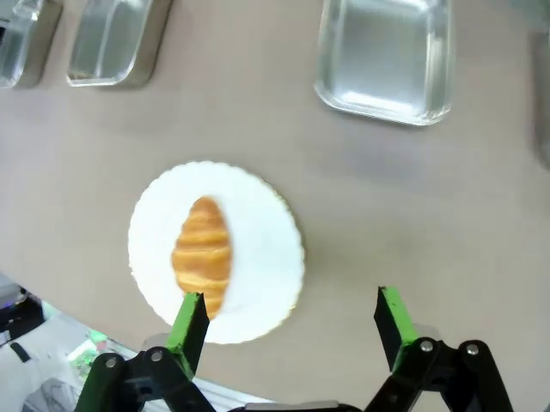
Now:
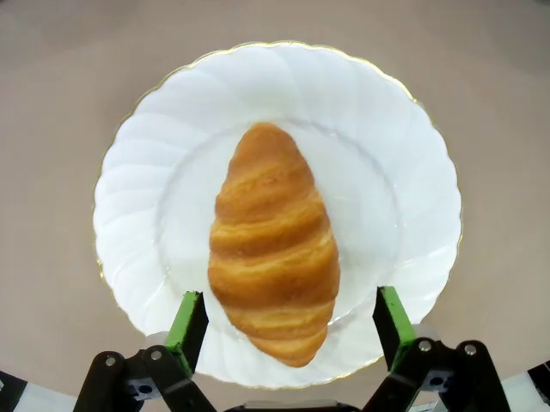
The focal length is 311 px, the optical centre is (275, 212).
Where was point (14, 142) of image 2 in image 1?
[101, 169]
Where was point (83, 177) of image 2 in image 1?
[132, 198]
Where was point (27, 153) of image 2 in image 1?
[107, 177]
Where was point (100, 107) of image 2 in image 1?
[146, 169]
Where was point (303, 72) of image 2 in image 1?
[227, 177]
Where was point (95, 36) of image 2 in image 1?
[150, 134]
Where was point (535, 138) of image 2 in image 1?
[379, 228]
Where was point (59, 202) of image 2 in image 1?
[117, 206]
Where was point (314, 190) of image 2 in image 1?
[219, 229]
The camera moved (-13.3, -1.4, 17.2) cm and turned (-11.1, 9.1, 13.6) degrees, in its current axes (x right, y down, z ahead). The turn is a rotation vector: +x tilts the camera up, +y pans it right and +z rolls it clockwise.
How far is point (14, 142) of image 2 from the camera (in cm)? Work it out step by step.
In image 1: (101, 169)
Lens distortion: too large to triangulate
Depth ≈ 15.9 cm
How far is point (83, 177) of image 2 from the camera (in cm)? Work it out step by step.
In image 1: (132, 198)
Lens distortion: too large to triangulate
Depth ≈ 17.0 cm
